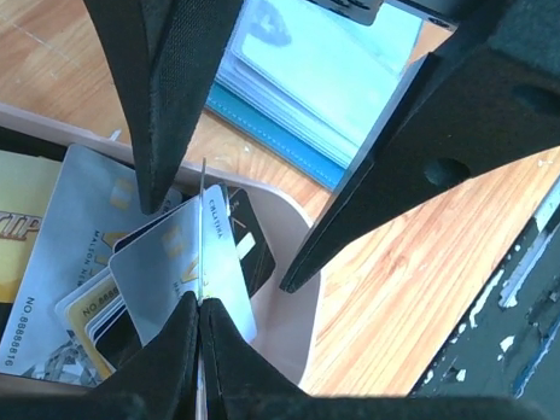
Operator: What's the distance from my viewpoint to the spot at pixel x=155, y=348?
Robot: about 0.098m
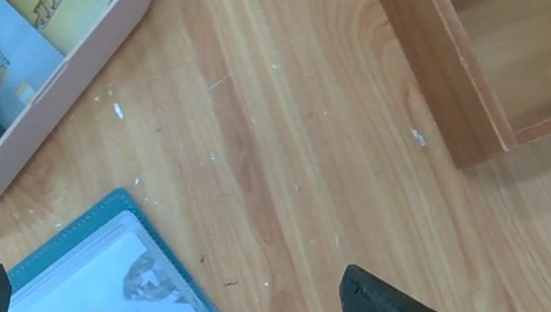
Operator: What's the distance from my viewpoint to the spot at pixel x=501, y=123?
Robot: about 0.252m
